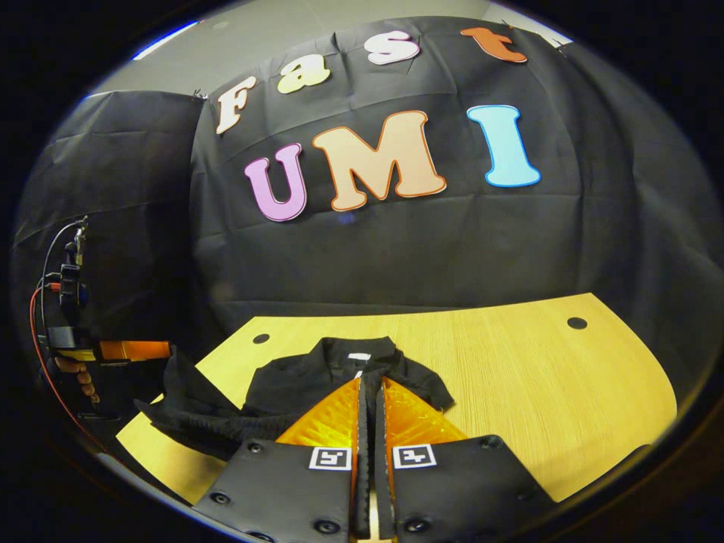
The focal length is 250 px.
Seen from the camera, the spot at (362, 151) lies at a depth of 70.2 cm.
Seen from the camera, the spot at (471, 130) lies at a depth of 56.8 cm.
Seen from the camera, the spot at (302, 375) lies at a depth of 47.4 cm.
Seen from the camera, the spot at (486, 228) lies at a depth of 64.8 cm.
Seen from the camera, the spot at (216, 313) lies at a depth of 118.4 cm.
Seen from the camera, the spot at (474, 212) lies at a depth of 64.9 cm.
